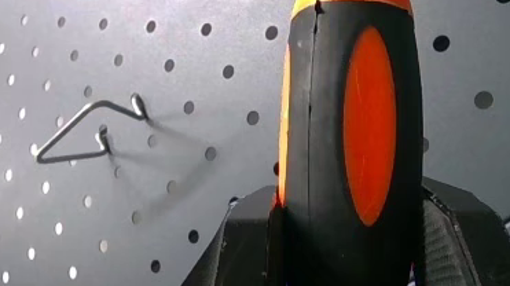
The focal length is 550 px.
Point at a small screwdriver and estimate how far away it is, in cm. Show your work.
Position in the image: (349, 179)
Edge pixels: (283, 222), (421, 222)
Size in the image = 421 - 283 = 138 px
True size ≈ 2.2 cm
Distance = focal length · true size / size in the image = 550 · 2.2 / 138 = 8.8 cm
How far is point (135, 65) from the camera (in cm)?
26.1
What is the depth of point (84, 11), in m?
0.287
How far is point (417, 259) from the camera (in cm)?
9.0
